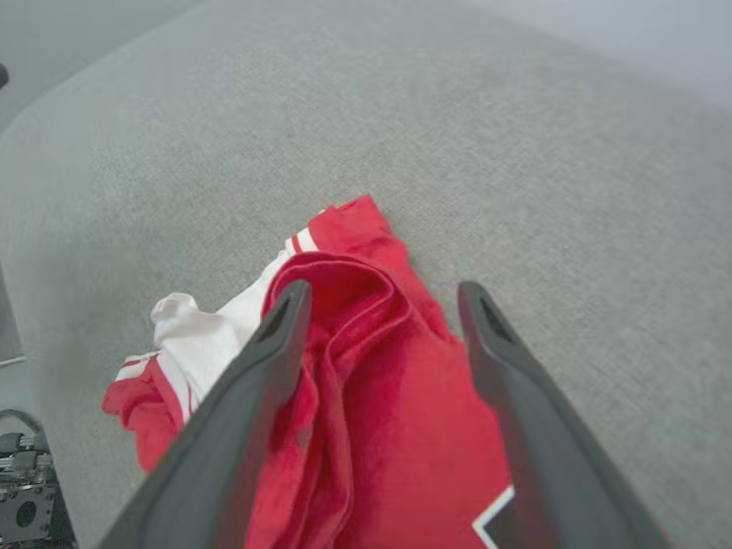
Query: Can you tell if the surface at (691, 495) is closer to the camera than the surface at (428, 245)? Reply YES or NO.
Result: YES
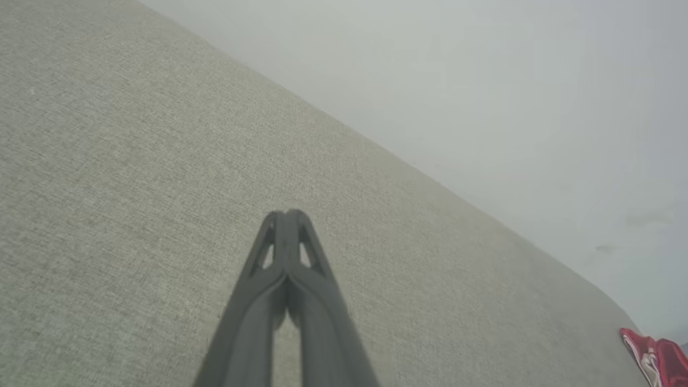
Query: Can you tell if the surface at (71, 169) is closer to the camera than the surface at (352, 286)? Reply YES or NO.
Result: YES
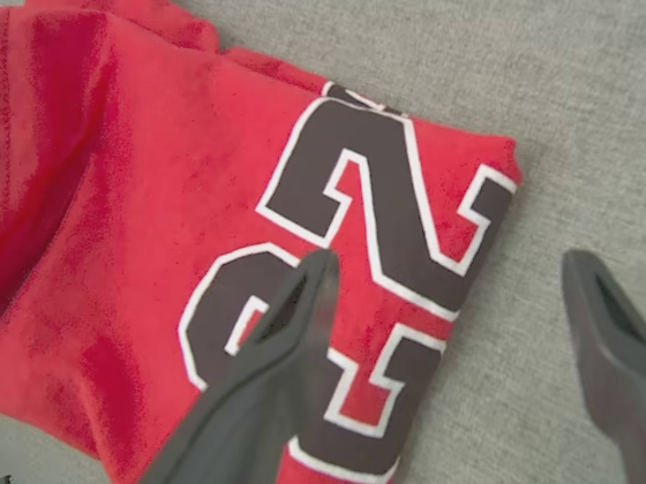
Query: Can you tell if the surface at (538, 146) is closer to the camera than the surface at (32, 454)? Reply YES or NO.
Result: YES
